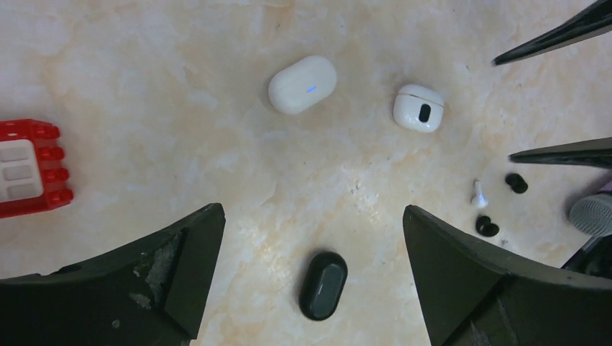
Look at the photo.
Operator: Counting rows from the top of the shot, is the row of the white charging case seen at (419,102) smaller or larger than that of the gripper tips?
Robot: smaller
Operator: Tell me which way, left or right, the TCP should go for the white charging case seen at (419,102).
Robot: right
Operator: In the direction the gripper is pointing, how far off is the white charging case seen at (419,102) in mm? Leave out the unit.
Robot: 173
